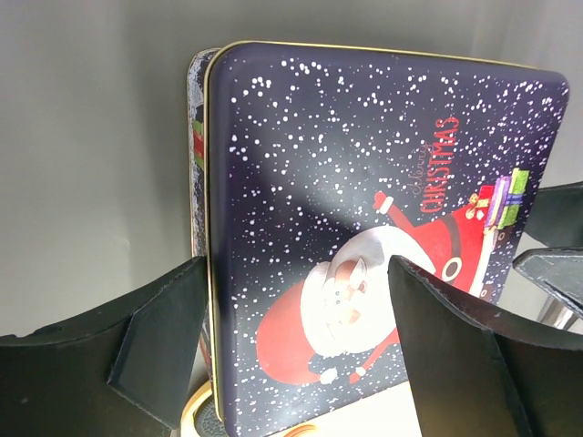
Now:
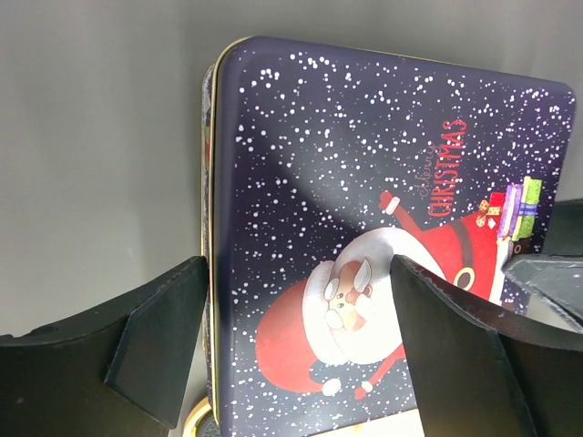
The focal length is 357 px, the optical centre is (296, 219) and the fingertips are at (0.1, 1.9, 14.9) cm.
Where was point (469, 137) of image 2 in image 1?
[461, 133]
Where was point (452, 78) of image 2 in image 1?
[446, 76]
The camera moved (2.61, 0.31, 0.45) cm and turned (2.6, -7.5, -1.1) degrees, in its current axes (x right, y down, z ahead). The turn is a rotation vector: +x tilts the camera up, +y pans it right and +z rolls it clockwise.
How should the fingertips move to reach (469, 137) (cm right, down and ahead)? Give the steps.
Same point in image 1: (461, 133)
Lens distortion: small
Corrected for the turn = (461, 133) rotated by (-2.6, 7.5, 1.1) degrees = (521, 148)
Shift in x = 521 − 469 = 52 px
Pixels from centre = 521 − 296 = 225 px
Depth = (focal length × move right − pixels from centre × move ahead) / shift = (357 × 2.61 − 225 × 0.45) / 52 = (931.77 − 101.25) / 52 = 830.52 / 52 = 16.0 cm
Right of the camera = (x − centre x) × depth / focal length = (469 − 296) × 16.0 / 357 = 7.8 cm
Down from the camera = (y − centre y) × depth / focal length = (137 − 219) × 16.0 / 357 = -3.7 cm
Offset = (right, down, depth) − fingertips = (7.8, -3.7, 16.0) − (0.1, 1.9, 14.9) = (7.7, -5.6, 1.1) cm
Between the fingers? no
